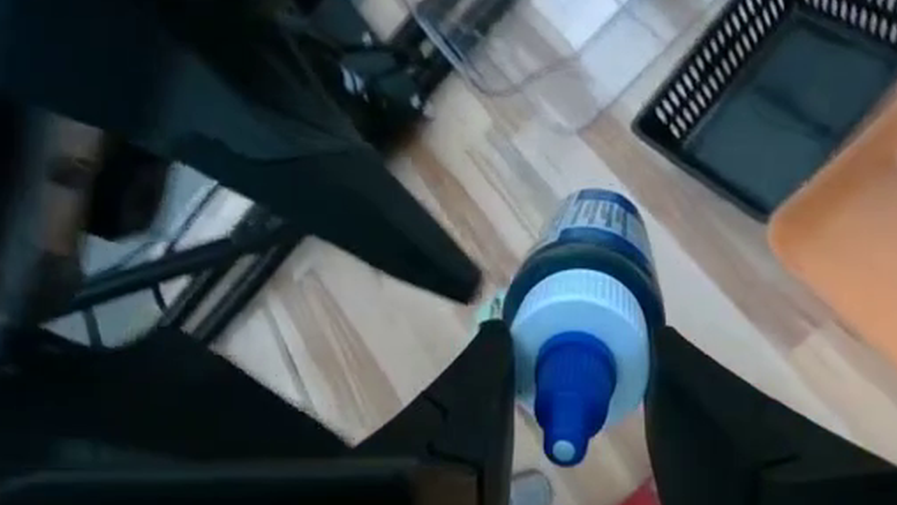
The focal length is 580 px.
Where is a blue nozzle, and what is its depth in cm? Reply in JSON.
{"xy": [572, 362], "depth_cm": 9.3}
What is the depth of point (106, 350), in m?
0.128
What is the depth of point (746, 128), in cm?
40.0
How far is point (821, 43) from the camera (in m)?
0.387
